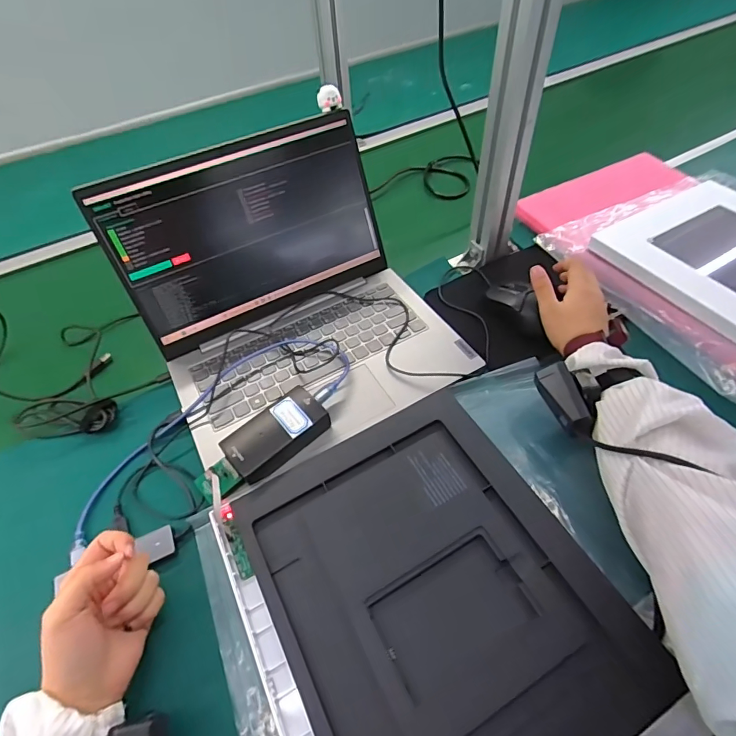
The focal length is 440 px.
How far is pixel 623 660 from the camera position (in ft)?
1.041

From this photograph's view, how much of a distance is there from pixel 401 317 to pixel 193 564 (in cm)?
36.0

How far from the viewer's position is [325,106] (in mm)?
532

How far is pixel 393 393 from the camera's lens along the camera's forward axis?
498mm

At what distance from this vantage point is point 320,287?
2.003ft

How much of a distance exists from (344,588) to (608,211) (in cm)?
64.8

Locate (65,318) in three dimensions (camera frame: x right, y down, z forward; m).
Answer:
(-0.549, -0.090, 0.795)

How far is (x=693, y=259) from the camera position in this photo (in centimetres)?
75.4

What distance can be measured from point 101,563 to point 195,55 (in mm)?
1962

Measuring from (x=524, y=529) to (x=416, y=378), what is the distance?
0.643 feet

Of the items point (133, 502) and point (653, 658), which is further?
point (133, 502)

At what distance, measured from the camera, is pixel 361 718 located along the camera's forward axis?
0.314m

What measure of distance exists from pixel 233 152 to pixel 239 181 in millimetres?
31

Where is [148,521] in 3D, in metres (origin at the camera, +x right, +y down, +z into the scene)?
(-0.214, 0.149, 0.426)

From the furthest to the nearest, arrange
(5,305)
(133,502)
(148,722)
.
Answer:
(5,305) > (133,502) > (148,722)

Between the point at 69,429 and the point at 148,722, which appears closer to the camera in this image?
the point at 148,722

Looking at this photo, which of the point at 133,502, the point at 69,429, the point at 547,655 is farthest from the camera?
the point at 69,429

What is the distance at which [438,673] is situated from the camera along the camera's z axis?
1.084 ft

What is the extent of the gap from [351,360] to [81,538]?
0.325 metres

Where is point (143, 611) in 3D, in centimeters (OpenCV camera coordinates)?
(-18.0, 19.5, 35.2)

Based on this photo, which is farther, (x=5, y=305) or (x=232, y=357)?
(x=5, y=305)

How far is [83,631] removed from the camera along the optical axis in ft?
1.005

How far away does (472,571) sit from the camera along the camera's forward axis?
0.369m
